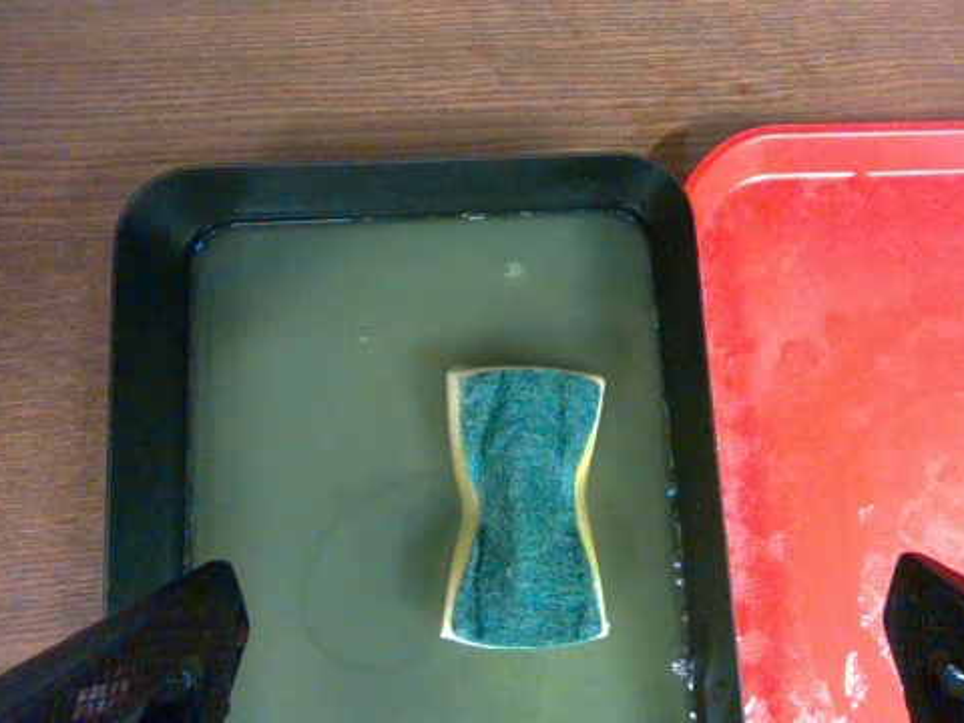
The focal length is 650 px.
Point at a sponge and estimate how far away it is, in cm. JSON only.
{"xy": [525, 501], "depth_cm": 21.8}
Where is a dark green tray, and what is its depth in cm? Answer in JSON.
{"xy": [147, 402], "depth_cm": 21.1}
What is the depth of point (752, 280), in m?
0.26
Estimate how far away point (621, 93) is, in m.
0.28
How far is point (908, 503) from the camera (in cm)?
25.5
